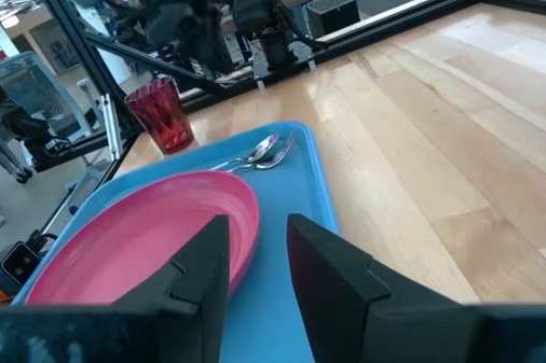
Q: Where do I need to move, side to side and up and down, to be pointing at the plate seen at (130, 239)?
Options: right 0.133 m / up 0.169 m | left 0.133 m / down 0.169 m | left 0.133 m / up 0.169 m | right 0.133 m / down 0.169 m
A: left 0.133 m / down 0.169 m
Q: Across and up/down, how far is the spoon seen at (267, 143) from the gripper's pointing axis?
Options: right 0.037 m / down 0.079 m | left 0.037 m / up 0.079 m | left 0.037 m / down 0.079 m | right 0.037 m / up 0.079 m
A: right 0.037 m / down 0.079 m
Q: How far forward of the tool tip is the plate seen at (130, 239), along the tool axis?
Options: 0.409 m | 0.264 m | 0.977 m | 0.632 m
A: 0.264 m
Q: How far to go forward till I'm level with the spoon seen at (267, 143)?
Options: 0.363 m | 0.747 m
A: 0.363 m
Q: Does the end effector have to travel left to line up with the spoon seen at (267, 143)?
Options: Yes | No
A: No
